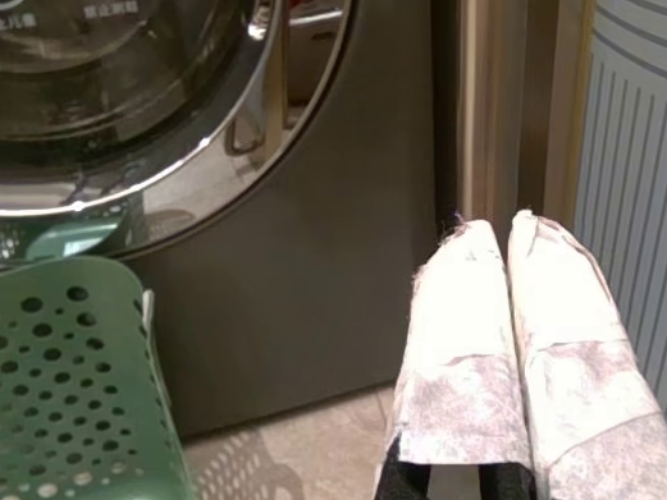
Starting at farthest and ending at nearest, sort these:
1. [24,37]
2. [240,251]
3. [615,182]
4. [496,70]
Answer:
[240,251], [24,37], [615,182], [496,70]

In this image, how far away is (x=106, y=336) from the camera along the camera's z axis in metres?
0.815

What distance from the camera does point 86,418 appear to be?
2.836ft

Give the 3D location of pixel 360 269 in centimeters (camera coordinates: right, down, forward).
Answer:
(2.9, 2.0, 88.0)

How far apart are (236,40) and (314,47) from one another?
6.4 centimetres

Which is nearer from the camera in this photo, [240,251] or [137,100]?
[137,100]

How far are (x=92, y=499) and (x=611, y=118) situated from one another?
743 mm

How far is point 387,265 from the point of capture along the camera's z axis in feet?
2.919

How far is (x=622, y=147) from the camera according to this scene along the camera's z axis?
353 mm

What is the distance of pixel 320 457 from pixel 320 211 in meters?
0.293

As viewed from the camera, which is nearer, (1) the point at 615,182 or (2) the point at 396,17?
(1) the point at 615,182

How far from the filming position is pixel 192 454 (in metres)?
0.966

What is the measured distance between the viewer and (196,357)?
89.5 centimetres

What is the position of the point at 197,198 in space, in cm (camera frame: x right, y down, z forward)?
(-12.0, -4.6, 76.5)

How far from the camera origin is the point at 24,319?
78.7 cm

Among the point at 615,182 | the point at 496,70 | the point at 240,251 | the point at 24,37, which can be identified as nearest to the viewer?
the point at 496,70

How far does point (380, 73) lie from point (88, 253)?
30.7cm

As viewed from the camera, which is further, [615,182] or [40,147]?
[40,147]

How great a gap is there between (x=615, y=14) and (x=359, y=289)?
0.582 metres

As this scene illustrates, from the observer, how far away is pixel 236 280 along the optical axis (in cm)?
83.9

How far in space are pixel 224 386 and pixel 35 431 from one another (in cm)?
19.4

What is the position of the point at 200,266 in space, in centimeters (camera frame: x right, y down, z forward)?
(-12.6, 1.6, 81.5)

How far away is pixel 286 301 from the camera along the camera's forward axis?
875mm
